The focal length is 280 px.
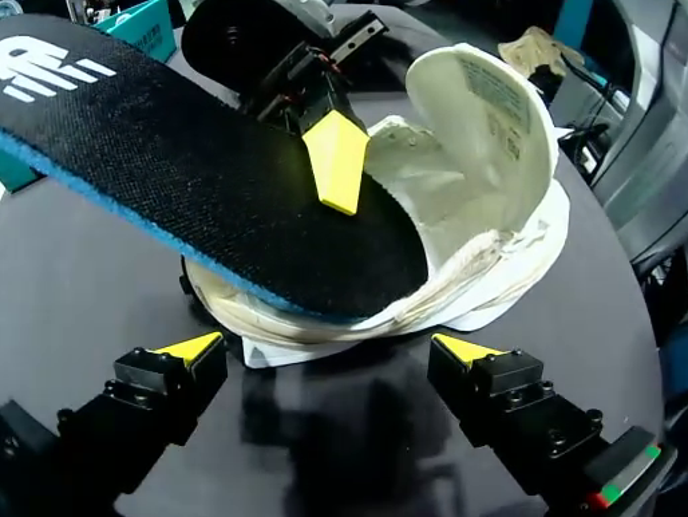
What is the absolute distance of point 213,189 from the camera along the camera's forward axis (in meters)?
0.071

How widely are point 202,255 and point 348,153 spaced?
0.074 meters

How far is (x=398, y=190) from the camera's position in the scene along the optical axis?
171mm

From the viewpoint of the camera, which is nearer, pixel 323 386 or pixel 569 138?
pixel 323 386

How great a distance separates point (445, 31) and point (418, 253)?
3617 millimetres

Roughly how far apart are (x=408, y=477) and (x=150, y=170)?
0.208 m

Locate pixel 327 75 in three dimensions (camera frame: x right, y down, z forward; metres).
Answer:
(-0.009, -0.097, 0.128)

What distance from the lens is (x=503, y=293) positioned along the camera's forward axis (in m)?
0.159

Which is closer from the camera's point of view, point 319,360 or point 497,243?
point 497,243

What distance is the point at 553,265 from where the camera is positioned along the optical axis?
0.218m

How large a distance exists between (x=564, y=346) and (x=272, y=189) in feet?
0.838

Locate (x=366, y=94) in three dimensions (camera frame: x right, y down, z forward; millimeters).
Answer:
(29, -207, 316)

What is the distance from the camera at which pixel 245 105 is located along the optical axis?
162mm

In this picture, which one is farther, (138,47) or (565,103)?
(565,103)

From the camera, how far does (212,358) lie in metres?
0.094

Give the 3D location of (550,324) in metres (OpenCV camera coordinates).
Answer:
(0.178, 0.061, 0.192)

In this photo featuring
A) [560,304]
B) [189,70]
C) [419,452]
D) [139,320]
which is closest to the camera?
[419,452]

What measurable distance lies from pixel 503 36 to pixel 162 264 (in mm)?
4671

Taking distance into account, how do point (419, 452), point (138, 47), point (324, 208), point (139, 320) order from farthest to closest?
1. point (138, 47)
2. point (139, 320)
3. point (419, 452)
4. point (324, 208)

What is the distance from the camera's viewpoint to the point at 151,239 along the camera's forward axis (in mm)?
208

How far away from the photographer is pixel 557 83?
1.287m

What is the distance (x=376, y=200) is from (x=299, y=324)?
0.070 meters

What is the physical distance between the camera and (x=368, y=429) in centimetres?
15.8
